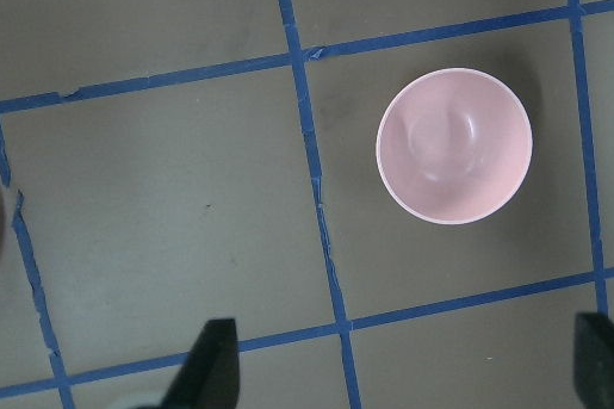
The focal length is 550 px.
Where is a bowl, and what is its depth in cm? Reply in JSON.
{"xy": [452, 150], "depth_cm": 46.8}
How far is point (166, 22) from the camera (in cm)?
43.4
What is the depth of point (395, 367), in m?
0.496
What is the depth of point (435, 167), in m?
0.468
